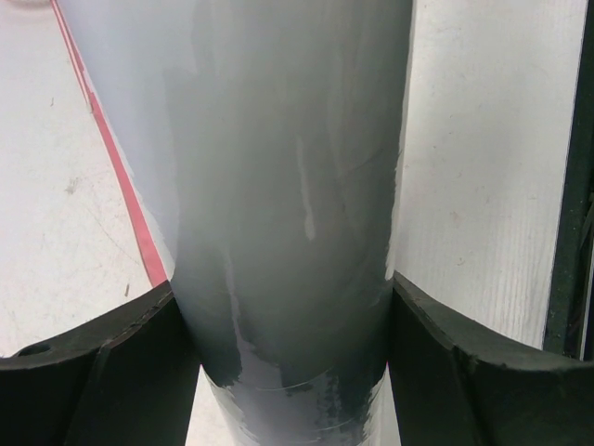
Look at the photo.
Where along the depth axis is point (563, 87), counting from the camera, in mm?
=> Looks like 278 mm.
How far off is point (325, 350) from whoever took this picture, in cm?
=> About 10.1 cm from the camera.
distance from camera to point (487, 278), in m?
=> Somewhere near 0.282 m.
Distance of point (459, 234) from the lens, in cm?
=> Close to 29.2 cm.
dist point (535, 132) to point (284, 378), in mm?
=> Looks like 270 mm.
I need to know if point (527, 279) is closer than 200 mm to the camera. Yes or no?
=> no
